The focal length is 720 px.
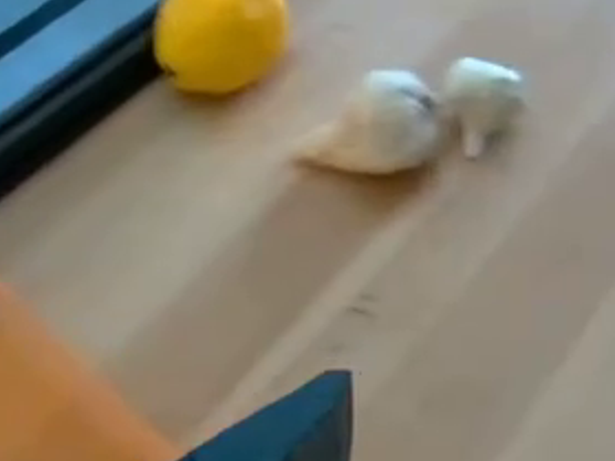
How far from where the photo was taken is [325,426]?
3.56 inches

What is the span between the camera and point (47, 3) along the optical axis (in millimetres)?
1882

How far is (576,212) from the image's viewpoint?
0.966ft

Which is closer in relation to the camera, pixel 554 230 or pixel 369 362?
pixel 369 362

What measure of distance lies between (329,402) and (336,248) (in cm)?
20.9

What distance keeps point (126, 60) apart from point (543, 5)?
212 mm

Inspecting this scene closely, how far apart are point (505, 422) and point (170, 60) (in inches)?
8.50

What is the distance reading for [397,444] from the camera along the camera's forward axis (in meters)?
0.249

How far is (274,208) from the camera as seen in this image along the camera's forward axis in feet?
1.042

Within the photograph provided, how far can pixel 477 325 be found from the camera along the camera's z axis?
27.1cm

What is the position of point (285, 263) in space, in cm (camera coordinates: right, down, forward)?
(-0.8, 1.4, 30.0)

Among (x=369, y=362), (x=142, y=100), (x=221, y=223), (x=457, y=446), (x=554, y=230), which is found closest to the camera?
(x=457, y=446)

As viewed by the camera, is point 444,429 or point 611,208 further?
point 611,208

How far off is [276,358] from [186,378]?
0.112ft

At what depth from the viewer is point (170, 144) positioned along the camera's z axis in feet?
1.137

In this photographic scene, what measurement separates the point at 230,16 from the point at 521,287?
176mm

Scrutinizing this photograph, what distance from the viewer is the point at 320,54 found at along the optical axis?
372 mm

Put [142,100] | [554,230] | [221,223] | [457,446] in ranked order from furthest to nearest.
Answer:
[142,100] → [221,223] → [554,230] → [457,446]

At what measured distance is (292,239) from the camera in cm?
30.7

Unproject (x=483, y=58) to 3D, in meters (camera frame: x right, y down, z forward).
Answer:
(0.089, -0.086, 0.356)

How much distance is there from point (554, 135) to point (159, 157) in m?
0.181

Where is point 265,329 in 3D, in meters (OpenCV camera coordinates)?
(-0.015, 0.039, 0.284)

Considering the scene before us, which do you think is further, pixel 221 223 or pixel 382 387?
pixel 221 223
